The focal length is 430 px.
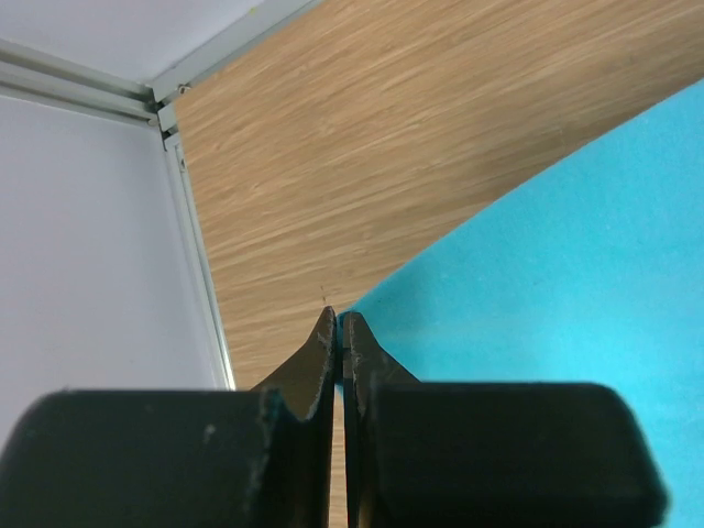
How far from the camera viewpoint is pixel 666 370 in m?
0.21

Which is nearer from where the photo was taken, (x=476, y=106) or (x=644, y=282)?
(x=644, y=282)

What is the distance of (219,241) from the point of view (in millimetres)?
365

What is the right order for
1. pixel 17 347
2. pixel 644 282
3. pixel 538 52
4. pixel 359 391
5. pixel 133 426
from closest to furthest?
pixel 133 426, pixel 359 391, pixel 644 282, pixel 538 52, pixel 17 347

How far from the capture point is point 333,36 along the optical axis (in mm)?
299

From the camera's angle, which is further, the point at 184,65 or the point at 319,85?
the point at 184,65

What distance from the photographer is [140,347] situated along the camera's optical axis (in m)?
0.38

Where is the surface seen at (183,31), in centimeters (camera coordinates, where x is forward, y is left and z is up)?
(35.4, 14.1, 19.5)

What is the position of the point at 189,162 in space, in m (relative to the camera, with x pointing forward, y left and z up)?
(0.375, 0.142, 0.091)

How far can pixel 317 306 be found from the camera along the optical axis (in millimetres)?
322

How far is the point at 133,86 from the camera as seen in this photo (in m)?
0.41

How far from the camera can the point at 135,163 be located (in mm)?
415

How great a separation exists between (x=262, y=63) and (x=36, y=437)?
347 mm

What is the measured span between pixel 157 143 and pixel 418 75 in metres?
0.29

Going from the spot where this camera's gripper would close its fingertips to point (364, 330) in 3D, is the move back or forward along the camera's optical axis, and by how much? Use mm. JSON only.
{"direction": "back", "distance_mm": 26}

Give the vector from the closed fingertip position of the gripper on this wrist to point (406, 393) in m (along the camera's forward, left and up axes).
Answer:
(-0.115, -0.008, 0.008)

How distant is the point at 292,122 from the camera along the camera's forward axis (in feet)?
1.05

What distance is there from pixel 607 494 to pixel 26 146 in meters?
0.42

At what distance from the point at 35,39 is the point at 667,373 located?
18.53 inches

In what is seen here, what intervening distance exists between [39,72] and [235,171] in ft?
0.57

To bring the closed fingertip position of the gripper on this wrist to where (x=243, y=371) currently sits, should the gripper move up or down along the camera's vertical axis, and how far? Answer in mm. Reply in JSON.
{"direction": "down", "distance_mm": 70}

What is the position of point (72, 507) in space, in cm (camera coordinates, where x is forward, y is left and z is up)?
(2.8, 1.8, -1.6)

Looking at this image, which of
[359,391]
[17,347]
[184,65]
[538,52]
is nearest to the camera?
[359,391]

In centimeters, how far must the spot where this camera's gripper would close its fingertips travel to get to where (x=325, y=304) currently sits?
17.0

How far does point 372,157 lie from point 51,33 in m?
0.26

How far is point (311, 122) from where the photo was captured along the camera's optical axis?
12.31 inches

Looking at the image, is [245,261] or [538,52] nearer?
[538,52]
